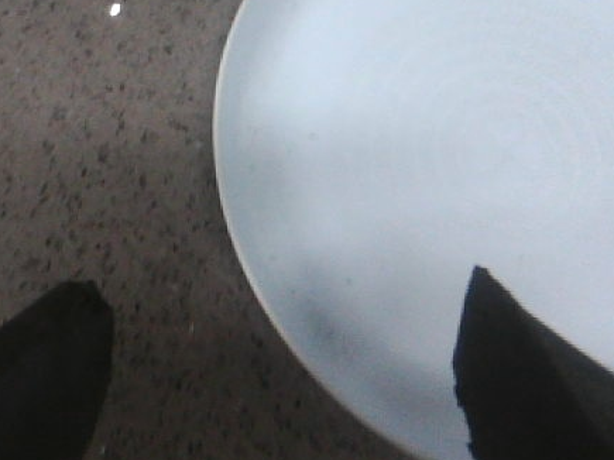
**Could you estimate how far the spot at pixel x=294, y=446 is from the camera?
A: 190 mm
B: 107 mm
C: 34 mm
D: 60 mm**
A

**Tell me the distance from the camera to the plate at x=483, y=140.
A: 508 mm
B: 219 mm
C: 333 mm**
B

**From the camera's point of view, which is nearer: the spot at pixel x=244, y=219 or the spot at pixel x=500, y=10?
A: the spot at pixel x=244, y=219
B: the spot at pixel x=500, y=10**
A

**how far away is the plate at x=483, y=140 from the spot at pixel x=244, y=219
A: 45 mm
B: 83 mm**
B

